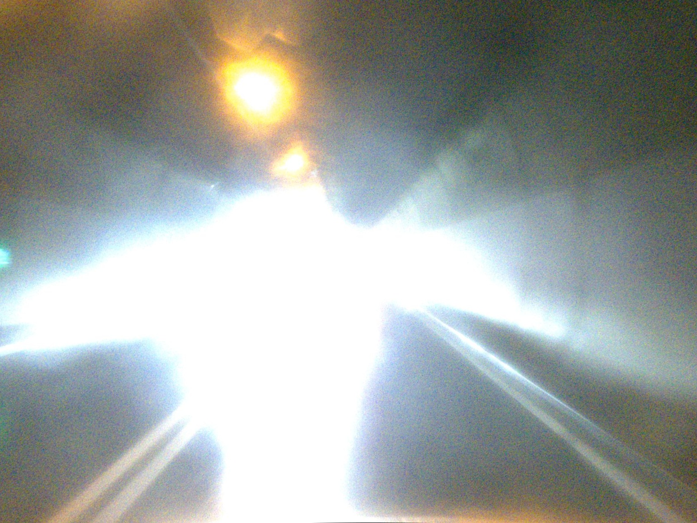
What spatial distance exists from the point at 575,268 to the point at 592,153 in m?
1.84

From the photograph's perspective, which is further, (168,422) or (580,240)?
(580,240)

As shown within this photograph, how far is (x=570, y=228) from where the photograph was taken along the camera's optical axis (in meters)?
11.7

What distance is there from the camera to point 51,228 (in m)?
16.1

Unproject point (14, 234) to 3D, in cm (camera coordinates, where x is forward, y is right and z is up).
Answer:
(1457, -682, 52)

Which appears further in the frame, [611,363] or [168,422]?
[611,363]

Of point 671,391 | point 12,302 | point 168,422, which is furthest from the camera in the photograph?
point 12,302

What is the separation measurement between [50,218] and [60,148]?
4.98 feet

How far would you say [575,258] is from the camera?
11377 mm

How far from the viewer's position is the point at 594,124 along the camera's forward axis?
10.0 m

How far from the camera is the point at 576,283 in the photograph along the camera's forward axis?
11.2 metres

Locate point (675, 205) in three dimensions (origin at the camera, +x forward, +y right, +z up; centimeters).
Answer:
(792, 373, 61)

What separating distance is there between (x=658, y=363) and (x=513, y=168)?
8116 millimetres

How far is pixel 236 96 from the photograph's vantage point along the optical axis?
49.7ft

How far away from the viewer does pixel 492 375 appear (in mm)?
9460

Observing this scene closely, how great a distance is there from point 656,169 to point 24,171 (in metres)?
11.8

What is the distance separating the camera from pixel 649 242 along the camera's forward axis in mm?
8474

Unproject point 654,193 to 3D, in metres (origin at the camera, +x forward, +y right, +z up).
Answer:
(8.40, 3.70, 0.78)

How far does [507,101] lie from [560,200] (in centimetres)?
315

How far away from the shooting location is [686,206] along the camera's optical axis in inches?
296

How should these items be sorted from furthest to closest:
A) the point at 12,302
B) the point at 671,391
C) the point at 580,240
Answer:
the point at 12,302 > the point at 580,240 > the point at 671,391

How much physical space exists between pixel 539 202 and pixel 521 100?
76.7 inches
